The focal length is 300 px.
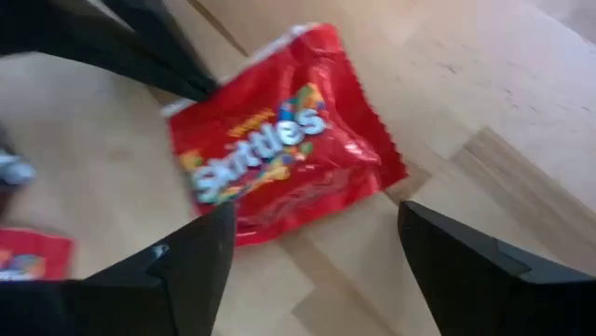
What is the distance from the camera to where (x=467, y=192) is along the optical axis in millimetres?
109

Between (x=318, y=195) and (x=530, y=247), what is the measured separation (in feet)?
0.245

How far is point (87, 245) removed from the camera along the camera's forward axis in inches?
5.64

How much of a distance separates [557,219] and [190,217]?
0.139 metres

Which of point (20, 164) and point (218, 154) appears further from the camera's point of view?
point (20, 164)

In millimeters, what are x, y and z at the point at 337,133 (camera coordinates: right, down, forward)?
(16, -13, 119)

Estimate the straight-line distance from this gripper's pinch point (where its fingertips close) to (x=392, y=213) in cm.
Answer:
2.6

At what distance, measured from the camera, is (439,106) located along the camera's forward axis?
0.376 ft

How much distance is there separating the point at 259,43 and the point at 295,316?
0.116m

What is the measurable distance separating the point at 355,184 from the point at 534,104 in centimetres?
7.0

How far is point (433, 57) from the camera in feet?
0.385

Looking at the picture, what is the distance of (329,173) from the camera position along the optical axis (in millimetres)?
117

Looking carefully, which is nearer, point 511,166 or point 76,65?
point 511,166

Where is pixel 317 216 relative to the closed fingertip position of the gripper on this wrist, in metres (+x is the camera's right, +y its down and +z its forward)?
(-0.002, 0.001, 0.009)

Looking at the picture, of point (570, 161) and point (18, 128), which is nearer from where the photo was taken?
point (570, 161)

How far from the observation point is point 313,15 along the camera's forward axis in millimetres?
131

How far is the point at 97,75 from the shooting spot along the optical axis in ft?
0.506

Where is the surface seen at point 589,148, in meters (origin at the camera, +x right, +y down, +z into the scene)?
(0.100, -0.006, 0.102)

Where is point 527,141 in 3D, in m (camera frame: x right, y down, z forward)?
(0.082, -0.009, 0.106)

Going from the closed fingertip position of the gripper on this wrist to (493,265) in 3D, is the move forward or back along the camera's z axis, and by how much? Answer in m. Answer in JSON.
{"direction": "back", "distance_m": 0.044}

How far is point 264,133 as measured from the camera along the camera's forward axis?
12.7 centimetres

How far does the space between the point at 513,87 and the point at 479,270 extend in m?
0.076

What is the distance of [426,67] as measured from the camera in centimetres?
11.7

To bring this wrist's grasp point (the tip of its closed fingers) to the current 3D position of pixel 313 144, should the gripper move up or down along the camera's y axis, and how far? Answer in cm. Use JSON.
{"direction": "up", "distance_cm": 2.7}

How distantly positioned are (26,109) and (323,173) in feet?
0.546
